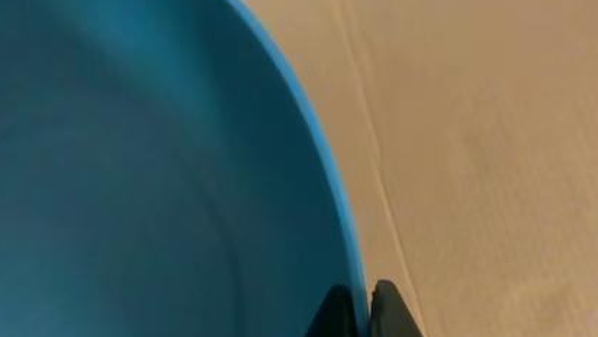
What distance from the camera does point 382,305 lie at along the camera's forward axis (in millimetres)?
81

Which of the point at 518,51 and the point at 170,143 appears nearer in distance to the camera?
the point at 170,143

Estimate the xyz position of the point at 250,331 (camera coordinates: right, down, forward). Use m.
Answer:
(-0.014, 0.047, 0.140)

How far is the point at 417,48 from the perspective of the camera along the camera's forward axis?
0.342 metres

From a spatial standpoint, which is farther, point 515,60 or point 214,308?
point 515,60

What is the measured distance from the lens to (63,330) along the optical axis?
15.8cm

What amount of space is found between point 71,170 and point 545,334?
27.8cm

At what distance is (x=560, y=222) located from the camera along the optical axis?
279 mm

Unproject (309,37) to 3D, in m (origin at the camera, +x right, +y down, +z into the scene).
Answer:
(0.010, -0.113, 0.403)

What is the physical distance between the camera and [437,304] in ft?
1.069

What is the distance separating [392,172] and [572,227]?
12.8 cm

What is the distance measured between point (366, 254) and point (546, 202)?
0.137 metres

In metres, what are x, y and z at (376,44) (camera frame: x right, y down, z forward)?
(0.061, -0.098, 0.363)

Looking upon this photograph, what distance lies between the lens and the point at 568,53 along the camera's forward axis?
279 mm

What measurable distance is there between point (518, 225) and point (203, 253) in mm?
227

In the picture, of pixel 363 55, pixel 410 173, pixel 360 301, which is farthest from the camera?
pixel 363 55

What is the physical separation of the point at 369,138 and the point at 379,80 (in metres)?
0.046

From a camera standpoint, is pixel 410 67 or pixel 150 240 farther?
pixel 410 67

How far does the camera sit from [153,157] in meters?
0.150

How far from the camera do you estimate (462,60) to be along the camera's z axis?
32.0cm

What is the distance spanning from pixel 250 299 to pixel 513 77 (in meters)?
0.244

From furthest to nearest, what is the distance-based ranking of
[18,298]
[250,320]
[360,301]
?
[18,298] → [250,320] → [360,301]

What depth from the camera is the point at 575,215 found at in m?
0.274
